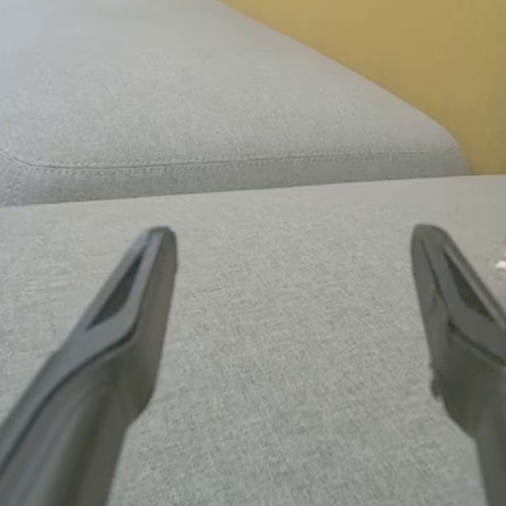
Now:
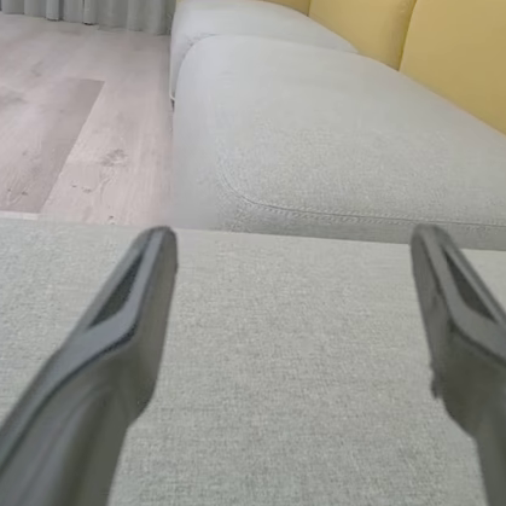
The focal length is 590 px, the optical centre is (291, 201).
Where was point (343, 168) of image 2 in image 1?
[142, 110]
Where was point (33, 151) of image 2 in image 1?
out of view
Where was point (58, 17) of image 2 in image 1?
out of view
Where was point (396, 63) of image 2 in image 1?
out of view
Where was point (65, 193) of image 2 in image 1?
out of view
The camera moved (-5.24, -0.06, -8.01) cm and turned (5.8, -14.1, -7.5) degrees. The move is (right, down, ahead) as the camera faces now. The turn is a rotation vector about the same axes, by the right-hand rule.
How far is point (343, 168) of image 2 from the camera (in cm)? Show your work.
Same point in image 1: (142, 110)
Lens distortion: small
Without the rotation = (142, 110) rotated by (-5.8, 14.1, 7.5) degrees = (299, 164)
Disparity in x = 299 - 343 = -44 px
Pixels from centre = 299 - 291 = 8 px
Depth = (focal length × move right - pixels from centre × move ahead) / disparity = (590 × (-5.24) - 8 × (-8.01)) / (-44) = (-3091.6 - (-64.08)) / (-44) = -3027.52 / (-44) = 68.8 cm
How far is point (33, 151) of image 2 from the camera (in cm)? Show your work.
Same point in image 1: out of view, so can't triangulate
Depth by eye ≈ 148.7 cm
